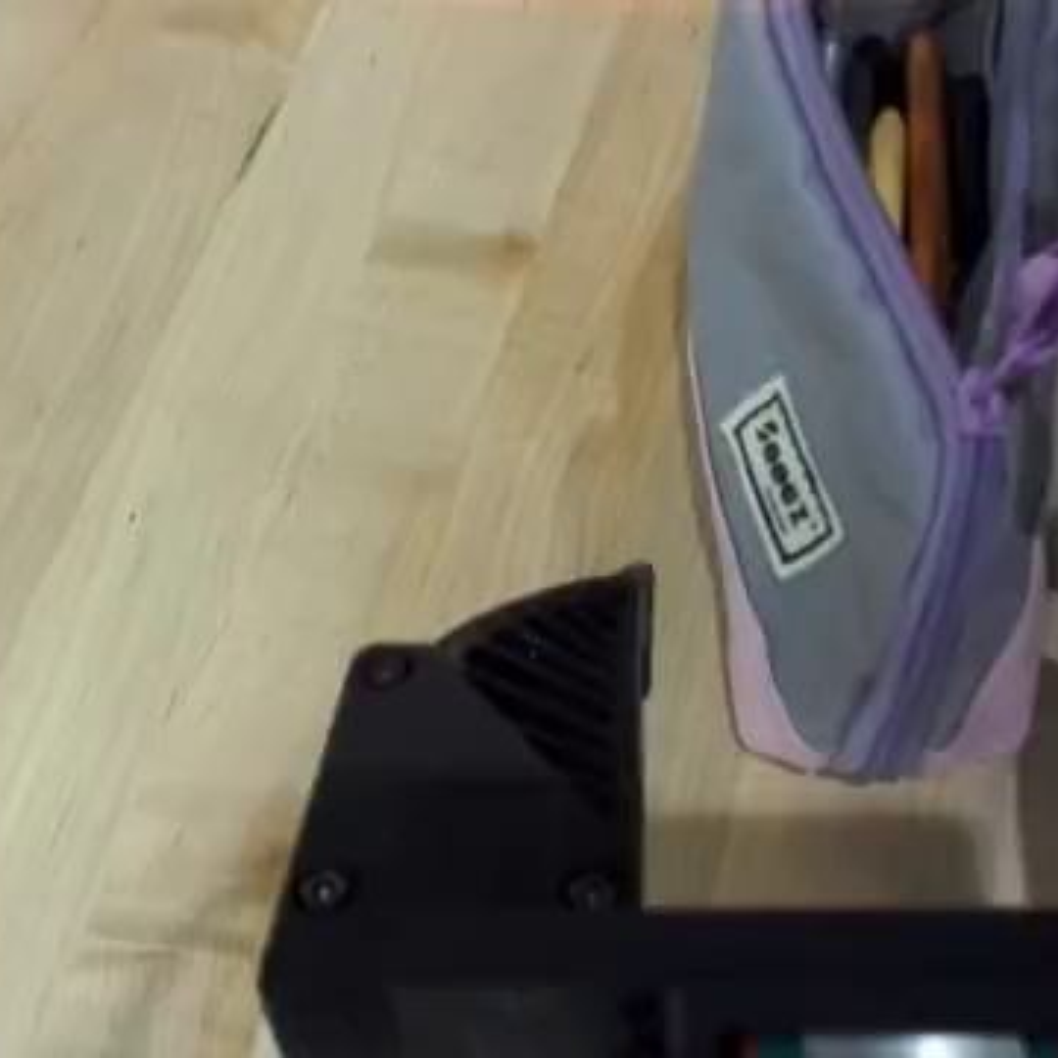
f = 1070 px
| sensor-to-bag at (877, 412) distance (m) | 0.20 |
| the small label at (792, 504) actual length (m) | 0.04 |
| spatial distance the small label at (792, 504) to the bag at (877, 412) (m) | 0.03 |
